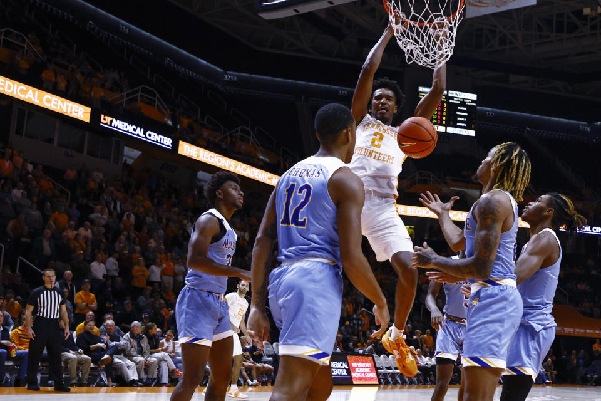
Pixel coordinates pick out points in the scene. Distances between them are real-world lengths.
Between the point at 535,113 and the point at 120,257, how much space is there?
21.9 meters

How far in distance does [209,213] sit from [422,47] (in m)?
3.59

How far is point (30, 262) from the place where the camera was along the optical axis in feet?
41.9

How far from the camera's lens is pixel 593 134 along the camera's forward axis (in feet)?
98.0

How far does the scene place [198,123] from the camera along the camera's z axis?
2145cm

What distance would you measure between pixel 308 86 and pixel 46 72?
43.6ft

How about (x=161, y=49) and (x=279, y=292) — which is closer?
(x=279, y=292)

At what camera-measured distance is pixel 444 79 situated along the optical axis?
583cm

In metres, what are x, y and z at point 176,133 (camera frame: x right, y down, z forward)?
(-3.62, -1.95, 18.23)

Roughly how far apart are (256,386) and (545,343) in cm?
892

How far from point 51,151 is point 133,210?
11.9ft

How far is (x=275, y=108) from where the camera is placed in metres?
27.3

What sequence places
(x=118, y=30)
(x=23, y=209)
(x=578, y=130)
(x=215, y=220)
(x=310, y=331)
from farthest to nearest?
(x=578, y=130), (x=118, y=30), (x=23, y=209), (x=215, y=220), (x=310, y=331)

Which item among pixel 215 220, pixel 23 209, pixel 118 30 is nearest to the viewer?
pixel 215 220

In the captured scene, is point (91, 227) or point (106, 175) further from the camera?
point (106, 175)

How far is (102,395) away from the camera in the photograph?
867cm

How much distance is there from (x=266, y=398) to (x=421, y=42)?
217 inches

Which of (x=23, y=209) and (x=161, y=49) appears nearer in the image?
(x=23, y=209)

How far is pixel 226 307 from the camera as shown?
5.28 meters

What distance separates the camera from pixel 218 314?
5133mm

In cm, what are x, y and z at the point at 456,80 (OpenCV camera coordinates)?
(646, -498, 2588)

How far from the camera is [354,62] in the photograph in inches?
1051

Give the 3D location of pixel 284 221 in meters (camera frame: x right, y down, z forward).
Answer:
(-0.09, 0.11, 3.39)
